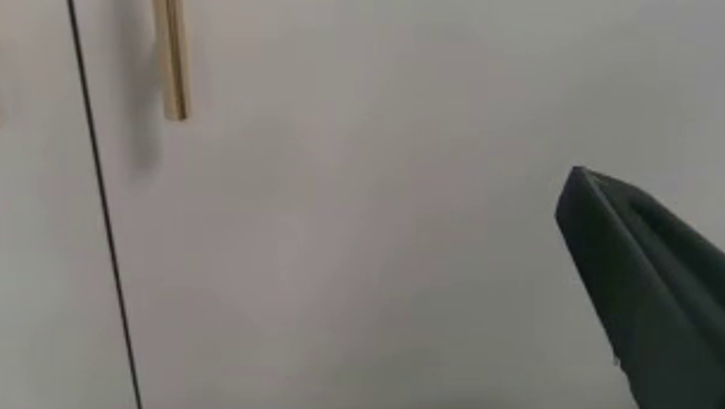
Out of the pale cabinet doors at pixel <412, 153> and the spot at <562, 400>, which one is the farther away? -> Probably the spot at <562, 400>.
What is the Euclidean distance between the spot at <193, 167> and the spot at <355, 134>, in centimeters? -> I'd say 7.8 cm.
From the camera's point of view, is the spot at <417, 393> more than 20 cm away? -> yes
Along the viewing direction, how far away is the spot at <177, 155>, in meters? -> Around 0.351 m.
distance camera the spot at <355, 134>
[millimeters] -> Looks like 369 mm.
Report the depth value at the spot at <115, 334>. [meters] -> It's about 0.418 m away.
